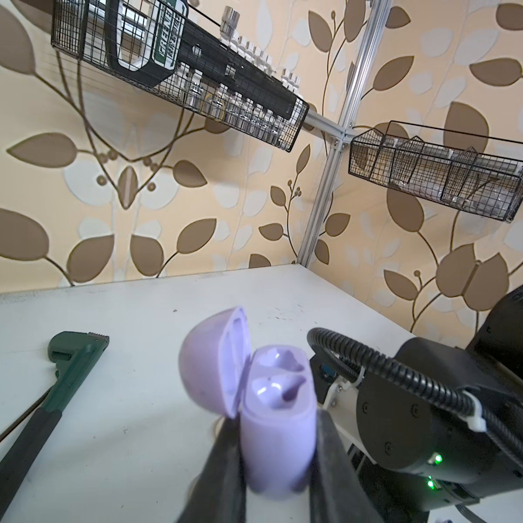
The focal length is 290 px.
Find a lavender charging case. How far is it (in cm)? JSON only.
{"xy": [248, 389], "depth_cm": 7.8}
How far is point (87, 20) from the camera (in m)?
0.328
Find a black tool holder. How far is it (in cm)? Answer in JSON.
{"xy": [140, 39], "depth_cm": 34.9}
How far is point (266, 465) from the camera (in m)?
0.069
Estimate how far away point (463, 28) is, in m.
0.698
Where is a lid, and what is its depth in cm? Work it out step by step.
Position in the image: (213, 360)
Opposite edges: (203, 406), (225, 310)
Size in the image = √((225 − 203)² + (406 − 310)²) = 98 px
Actual size ≈ 2.7 cm
Depth = focal length × actual size / size in the image = 290 × 2.7 / 98 = 8.0 cm
